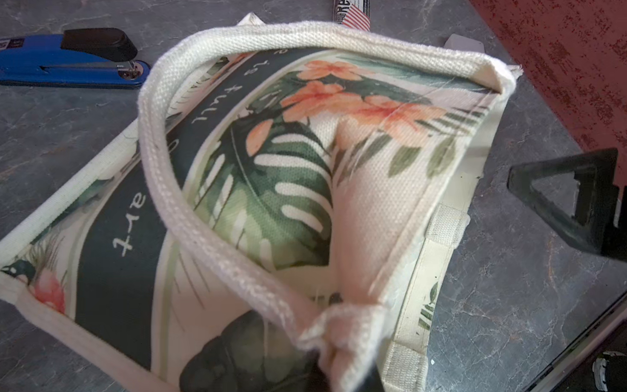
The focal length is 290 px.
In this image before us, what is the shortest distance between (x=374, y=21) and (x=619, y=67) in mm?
440

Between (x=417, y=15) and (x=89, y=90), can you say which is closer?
(x=89, y=90)

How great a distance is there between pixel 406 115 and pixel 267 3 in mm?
472

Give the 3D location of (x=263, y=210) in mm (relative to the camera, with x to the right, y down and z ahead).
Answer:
(-18, 5, 111)

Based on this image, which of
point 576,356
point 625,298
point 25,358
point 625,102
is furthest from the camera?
point 625,102

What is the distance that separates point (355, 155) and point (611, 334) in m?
0.504

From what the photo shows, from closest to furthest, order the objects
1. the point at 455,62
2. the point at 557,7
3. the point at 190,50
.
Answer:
the point at 455,62 < the point at 190,50 < the point at 557,7

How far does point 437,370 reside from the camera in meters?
0.319

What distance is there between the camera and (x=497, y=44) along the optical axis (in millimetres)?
548

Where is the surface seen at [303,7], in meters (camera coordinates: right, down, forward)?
(-0.015, -0.309, 0.493)

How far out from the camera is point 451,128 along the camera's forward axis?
108 mm

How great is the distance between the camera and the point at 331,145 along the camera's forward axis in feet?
0.375

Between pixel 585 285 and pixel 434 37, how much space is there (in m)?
0.461

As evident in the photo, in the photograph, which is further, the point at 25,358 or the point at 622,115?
the point at 622,115

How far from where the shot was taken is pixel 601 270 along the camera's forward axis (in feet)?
1.300

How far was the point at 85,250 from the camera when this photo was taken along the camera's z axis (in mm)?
148

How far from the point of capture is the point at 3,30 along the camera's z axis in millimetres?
393

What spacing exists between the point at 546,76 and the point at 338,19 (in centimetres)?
47.0

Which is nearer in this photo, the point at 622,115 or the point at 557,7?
the point at 622,115

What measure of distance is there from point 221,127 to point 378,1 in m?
0.530

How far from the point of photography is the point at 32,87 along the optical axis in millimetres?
371

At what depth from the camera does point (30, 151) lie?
0.344 meters

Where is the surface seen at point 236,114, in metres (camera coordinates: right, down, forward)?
(-0.038, -0.038, 0.146)
